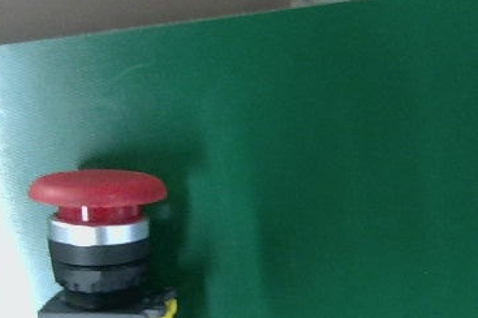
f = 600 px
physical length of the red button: 4 cm.
